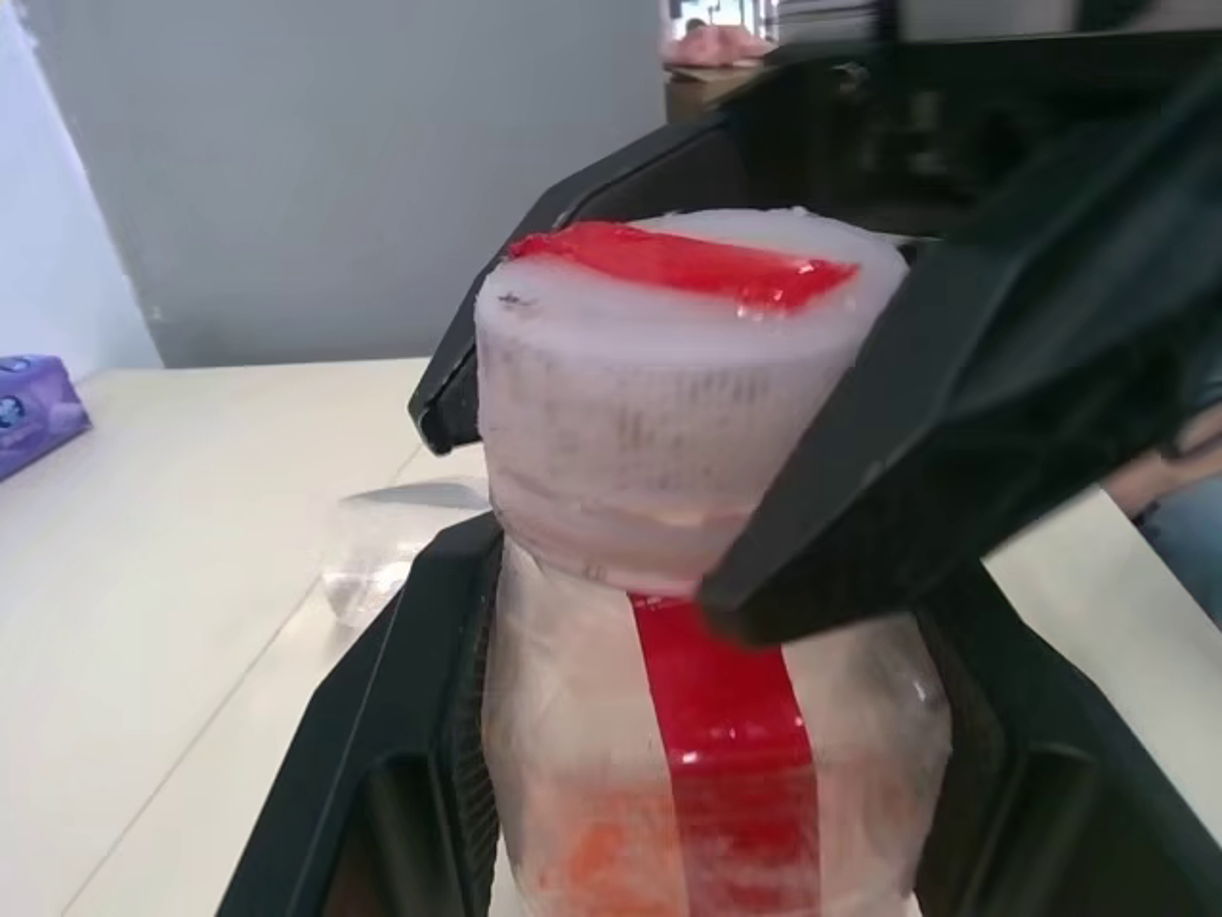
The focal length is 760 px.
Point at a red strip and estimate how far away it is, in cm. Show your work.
Position in the image: (739, 759)
Opposite edges: (670, 766), (808, 740)
Apparent size = sqrt((808 - 670)^2 + (766 - 740)^2) = 140 px
Physical size ≈ 1.1 cm
Distance = focal length * physical size / apparent size = 760 * 1.1 / 140 = 6.0 cm
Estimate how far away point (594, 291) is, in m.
0.063
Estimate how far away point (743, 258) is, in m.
0.065
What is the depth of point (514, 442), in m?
0.065
